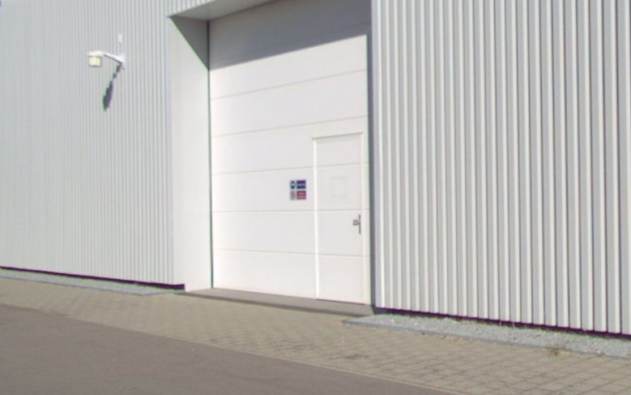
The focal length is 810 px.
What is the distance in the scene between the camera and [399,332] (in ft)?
27.9

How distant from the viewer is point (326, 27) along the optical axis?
11584 mm

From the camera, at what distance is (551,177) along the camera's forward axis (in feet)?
24.9

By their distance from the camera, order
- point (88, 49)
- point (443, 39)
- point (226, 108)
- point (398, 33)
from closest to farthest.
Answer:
1. point (443, 39)
2. point (398, 33)
3. point (226, 108)
4. point (88, 49)

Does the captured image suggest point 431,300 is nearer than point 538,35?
No

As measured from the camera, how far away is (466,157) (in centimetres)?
851

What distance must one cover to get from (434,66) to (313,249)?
12.6 feet

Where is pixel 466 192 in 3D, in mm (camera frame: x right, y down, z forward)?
(1618, -54, 8544)

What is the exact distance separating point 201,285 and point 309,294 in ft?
8.93

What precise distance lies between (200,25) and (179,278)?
13.4 feet

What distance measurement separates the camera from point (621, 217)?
699cm

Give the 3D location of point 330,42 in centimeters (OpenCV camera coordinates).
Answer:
(25, -209, 1147)

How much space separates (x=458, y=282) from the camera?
8639 mm

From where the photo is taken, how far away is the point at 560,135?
294 inches

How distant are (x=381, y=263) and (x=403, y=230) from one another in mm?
532

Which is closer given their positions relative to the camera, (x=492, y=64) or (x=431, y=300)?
(x=492, y=64)

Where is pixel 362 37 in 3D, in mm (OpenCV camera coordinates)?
(646, -2067, 10898)

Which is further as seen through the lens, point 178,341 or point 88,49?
point 88,49

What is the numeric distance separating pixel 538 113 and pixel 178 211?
7.56 m

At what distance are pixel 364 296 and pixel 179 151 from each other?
4.54 m

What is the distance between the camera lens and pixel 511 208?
26.3ft

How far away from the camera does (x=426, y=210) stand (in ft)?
29.6

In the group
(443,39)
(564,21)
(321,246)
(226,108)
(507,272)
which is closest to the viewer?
(564,21)
